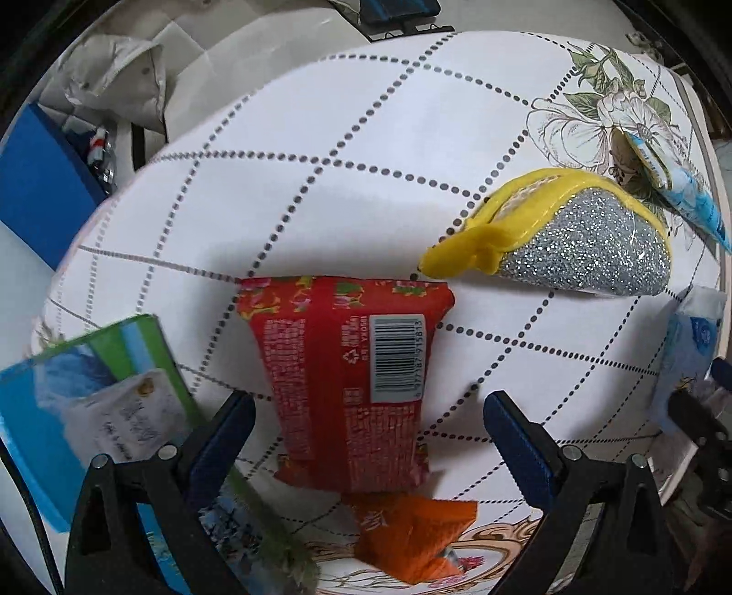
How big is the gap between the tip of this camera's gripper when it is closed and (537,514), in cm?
16.7

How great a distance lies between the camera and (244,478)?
13.7 cm

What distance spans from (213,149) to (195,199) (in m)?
0.023

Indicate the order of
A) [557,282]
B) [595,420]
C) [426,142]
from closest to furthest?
[557,282] → [426,142] → [595,420]

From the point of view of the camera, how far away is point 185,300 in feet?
0.362

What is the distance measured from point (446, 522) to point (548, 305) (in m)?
0.106

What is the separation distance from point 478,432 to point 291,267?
0.111 m

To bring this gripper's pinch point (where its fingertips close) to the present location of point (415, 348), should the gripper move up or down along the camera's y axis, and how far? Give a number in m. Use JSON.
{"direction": "up", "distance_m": 0.022}

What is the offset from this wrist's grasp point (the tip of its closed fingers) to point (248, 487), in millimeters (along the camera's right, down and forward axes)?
(-74, 75, 7)

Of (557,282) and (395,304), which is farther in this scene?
(395,304)

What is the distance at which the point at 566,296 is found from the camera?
3.88 inches

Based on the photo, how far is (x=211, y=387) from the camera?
12.1 cm

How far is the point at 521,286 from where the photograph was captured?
99 millimetres

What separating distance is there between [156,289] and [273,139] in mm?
91

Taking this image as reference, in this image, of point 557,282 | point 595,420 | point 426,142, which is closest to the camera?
point 557,282

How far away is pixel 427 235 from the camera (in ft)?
0.321

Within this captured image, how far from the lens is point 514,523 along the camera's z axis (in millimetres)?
137

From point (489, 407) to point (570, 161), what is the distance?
0.110 m

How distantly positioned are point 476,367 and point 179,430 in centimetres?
14.7

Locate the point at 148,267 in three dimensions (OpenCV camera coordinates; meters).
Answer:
(-0.111, -0.022, 0.108)

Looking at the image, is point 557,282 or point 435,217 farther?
point 435,217

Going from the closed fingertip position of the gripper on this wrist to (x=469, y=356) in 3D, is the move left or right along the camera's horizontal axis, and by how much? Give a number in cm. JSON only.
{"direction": "right", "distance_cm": 4.1}

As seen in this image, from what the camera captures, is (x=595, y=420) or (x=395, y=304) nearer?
(x=395, y=304)

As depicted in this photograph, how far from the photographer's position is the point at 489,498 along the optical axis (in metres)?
0.129

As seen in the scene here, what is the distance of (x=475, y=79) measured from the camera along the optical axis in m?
0.079

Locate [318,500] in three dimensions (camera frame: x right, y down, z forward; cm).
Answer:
(-2.9, 11.1, 13.5)

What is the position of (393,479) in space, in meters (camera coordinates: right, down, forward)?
(0.011, 0.077, 0.111)
